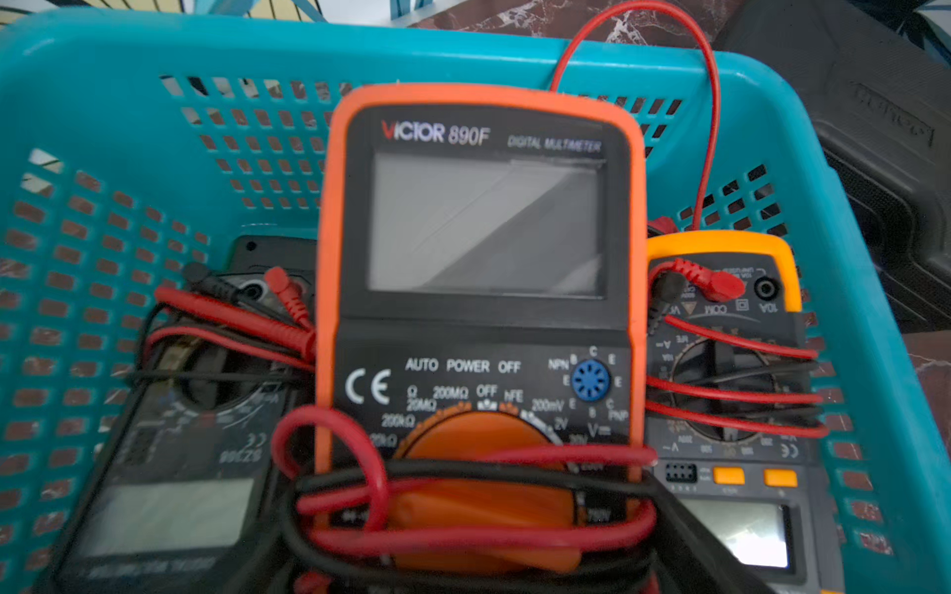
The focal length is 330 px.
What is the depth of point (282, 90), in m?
0.154
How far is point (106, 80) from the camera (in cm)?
13.9
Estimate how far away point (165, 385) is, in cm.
12.6
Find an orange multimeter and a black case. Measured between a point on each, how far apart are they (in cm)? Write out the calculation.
Orange multimeter: pixel (483, 258), depth ≈ 7.8 cm
Black case: pixel (794, 35), depth ≈ 24.4 cm
Difference in the image plane ≈ 28.9 cm
Depth difference = 24.4 − 7.8 = 16.6 cm
Straight-line distance = √(difference in the image plane² + depth difference²) = √(28.9² + 16.6²) = 33.3 cm
